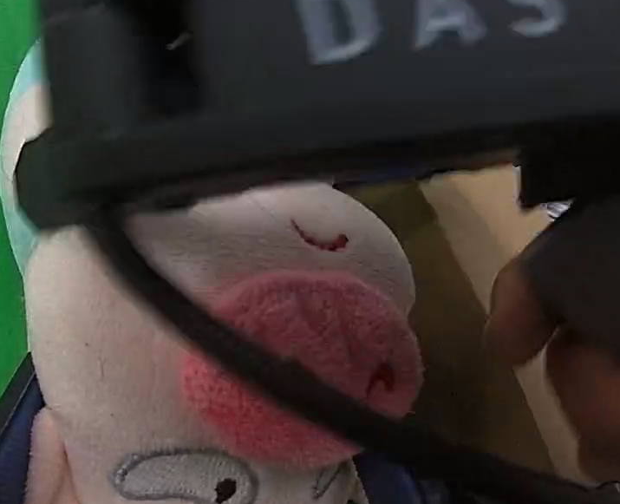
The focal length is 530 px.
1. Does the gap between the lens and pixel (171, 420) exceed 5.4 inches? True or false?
false
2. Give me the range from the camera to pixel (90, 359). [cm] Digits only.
8.1
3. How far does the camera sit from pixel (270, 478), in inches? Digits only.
3.7
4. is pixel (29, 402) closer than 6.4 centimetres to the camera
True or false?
false
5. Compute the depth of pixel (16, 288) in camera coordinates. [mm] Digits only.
167
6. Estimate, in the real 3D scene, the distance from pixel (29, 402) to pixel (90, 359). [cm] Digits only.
2.0
